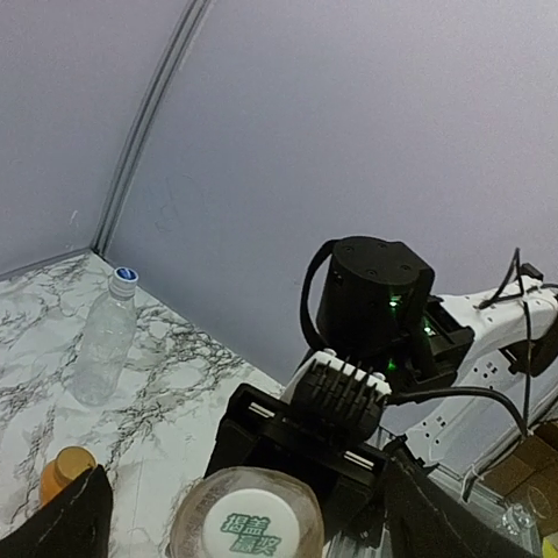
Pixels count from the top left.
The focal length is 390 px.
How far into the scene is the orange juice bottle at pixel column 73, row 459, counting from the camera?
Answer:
31.7 cm
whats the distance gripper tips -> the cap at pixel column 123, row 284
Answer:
37.5 cm
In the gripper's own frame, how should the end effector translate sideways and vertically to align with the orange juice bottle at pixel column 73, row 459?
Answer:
16.1 cm left / 19.1 cm down
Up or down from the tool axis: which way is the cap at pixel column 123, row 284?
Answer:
down
